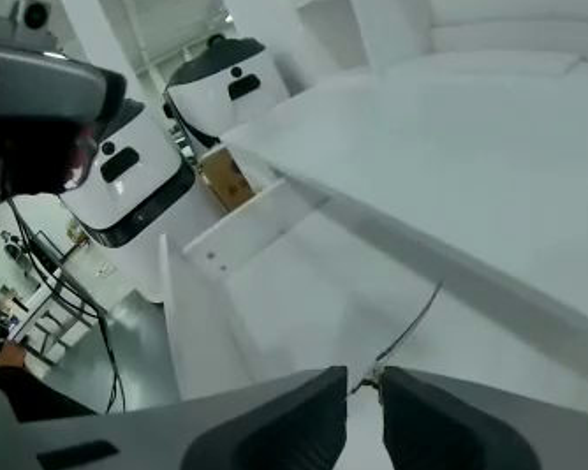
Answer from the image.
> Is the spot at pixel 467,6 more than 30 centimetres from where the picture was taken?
yes
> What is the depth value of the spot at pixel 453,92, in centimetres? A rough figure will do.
33 centimetres from the camera.
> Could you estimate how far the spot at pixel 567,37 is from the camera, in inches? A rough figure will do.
Close to 11 inches.
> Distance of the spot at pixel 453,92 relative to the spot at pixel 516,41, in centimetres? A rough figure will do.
It's about 31 centimetres.
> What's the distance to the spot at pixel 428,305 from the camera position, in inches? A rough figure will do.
Somewhere near 10 inches.
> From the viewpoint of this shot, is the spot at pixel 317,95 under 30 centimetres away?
no
